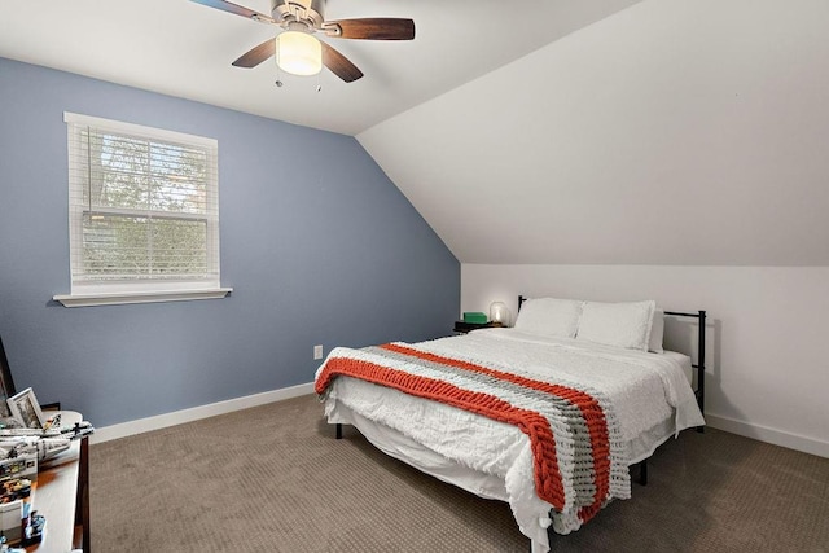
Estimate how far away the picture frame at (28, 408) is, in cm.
182.9
